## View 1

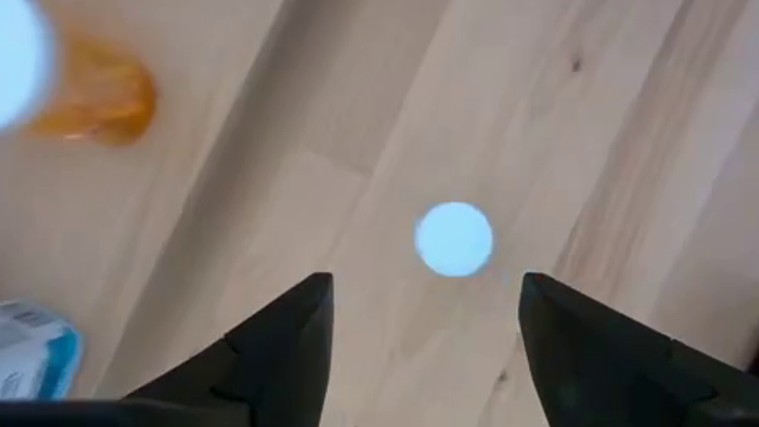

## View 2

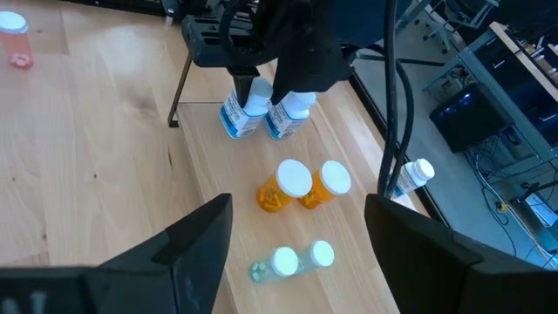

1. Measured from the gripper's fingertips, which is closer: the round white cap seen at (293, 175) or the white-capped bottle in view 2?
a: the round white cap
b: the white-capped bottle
a
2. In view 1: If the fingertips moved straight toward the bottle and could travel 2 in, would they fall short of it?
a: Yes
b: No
a
